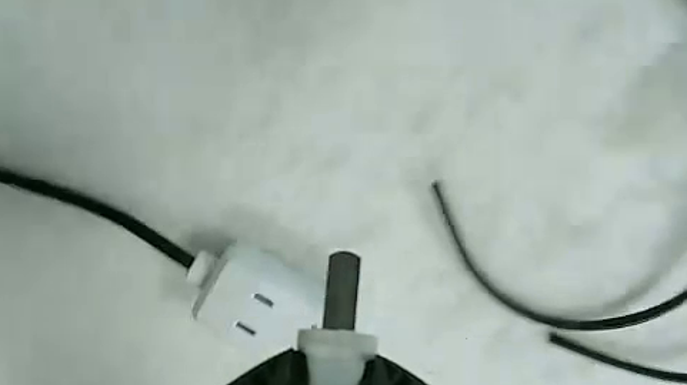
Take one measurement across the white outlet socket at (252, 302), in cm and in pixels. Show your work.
Actual size: about 3.5 cm
Endpoints: (243, 346), (264, 252)
Size in the image = sqrt((264 - 243)^2 + (346 - 252)^2) = 96 px
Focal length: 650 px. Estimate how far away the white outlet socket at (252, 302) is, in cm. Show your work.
Depth = focal length * actual size / size in the image = 650 * 3.5 / 96 = 23.7 cm
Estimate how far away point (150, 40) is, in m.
0.21
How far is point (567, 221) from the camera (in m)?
0.24
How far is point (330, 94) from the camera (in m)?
0.22
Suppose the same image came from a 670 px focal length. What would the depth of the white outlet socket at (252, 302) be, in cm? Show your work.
Depth = focal length * actual size / size in the image = 670 * 3.5 / 96 = 24.4 cm
